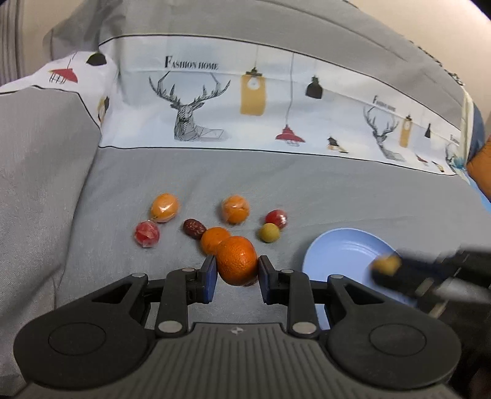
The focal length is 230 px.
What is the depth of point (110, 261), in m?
0.237
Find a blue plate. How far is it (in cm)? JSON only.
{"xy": [345, 251], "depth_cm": 31.0}
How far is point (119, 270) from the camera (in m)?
0.232
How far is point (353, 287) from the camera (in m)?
0.082
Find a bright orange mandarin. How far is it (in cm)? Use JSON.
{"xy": [236, 252], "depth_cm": 14.3}
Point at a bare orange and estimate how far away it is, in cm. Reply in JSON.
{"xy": [236, 208], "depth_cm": 30.8}
